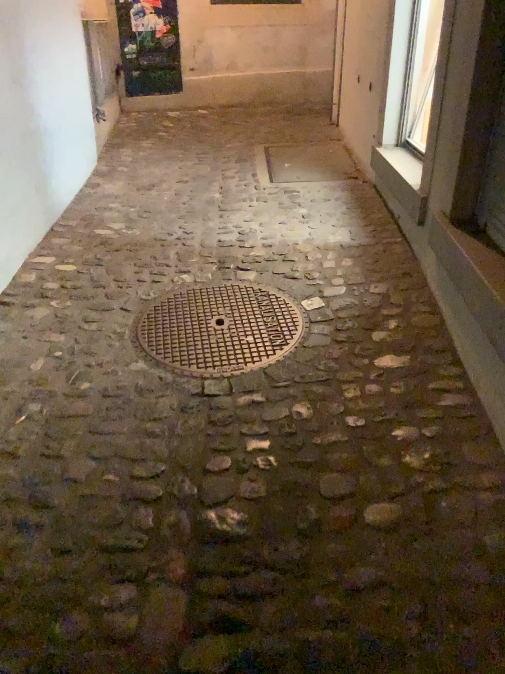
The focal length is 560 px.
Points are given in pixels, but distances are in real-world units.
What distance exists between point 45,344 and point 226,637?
1.35 m

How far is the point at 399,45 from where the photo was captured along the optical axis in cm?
309

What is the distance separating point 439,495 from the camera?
4.83 feet

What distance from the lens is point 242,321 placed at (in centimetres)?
230

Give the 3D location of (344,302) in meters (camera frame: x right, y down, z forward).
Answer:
(0.40, -0.11, 2.37)

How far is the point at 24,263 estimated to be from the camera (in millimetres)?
2652

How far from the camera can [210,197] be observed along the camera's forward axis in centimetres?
354

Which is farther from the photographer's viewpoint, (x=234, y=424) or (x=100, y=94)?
(x=100, y=94)

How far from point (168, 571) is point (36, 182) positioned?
2.17m

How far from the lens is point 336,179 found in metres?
3.76

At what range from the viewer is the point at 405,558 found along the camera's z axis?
1321 mm

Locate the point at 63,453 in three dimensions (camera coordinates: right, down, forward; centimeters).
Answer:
(-56, 37, 165)

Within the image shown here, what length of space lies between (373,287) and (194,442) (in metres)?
1.17

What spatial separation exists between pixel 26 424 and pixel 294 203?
2.20 m

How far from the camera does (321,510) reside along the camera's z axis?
4.78 ft

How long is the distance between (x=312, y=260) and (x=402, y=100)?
1.23 m

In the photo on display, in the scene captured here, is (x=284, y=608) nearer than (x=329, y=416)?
Yes

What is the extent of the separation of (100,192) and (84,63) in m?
0.91

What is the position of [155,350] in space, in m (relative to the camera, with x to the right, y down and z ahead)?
(-0.37, 0.08, 2.15)

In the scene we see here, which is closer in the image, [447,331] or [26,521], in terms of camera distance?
[26,521]

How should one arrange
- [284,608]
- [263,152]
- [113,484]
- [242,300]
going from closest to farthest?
[284,608]
[113,484]
[242,300]
[263,152]

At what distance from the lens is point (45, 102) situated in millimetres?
2932

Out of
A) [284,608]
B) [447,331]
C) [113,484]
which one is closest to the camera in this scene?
[284,608]
